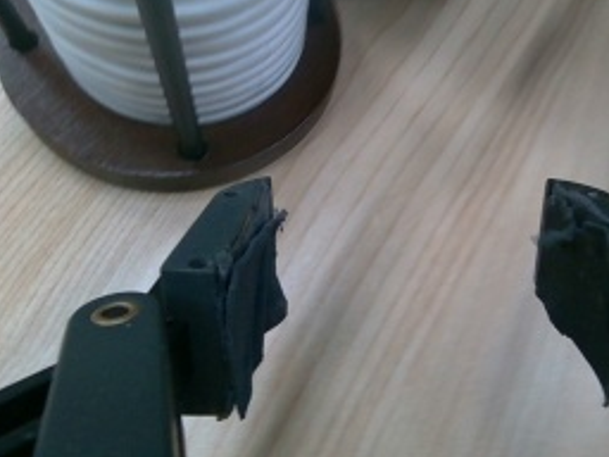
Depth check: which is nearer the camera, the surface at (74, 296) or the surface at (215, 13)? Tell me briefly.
The surface at (215, 13), it seems.
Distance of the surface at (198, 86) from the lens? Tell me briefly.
Its depth is about 14.1 centimetres.
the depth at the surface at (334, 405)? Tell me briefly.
Maybe 14.2 centimetres.
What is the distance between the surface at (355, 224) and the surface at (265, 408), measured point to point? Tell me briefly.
It's about 5.9 centimetres.
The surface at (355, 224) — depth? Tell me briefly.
16.2 centimetres, roughly.
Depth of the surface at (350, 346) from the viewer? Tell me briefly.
Looks like 14.8 centimetres.
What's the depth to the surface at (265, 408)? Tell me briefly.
Roughly 14.1 centimetres from the viewpoint.
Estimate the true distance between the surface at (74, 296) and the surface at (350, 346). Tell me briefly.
Best guess: 7.7 centimetres.
